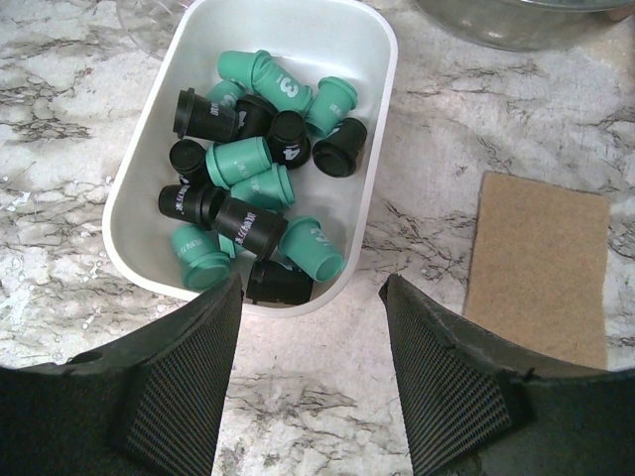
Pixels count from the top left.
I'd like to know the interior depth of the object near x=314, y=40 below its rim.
Approx. 7 cm.
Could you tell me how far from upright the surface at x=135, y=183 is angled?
Approx. 0°.
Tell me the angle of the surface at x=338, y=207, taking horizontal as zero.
Approx. 2°.
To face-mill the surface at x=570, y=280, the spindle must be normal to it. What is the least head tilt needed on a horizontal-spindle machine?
Approx. 89°.
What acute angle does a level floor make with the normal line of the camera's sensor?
Approx. 73°.
